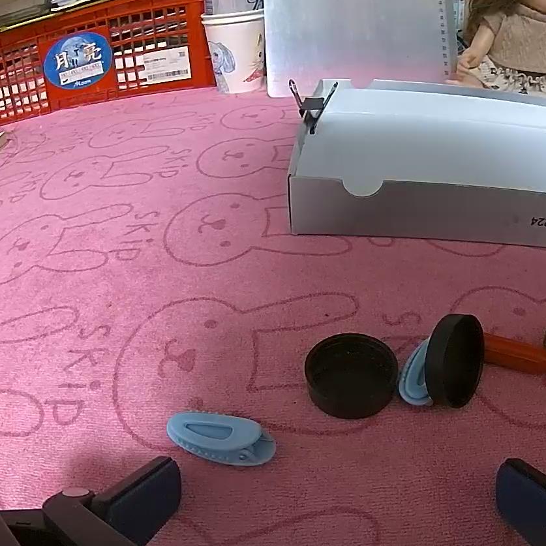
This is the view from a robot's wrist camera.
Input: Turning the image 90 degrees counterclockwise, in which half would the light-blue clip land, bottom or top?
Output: Top
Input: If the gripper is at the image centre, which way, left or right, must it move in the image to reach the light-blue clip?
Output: Right
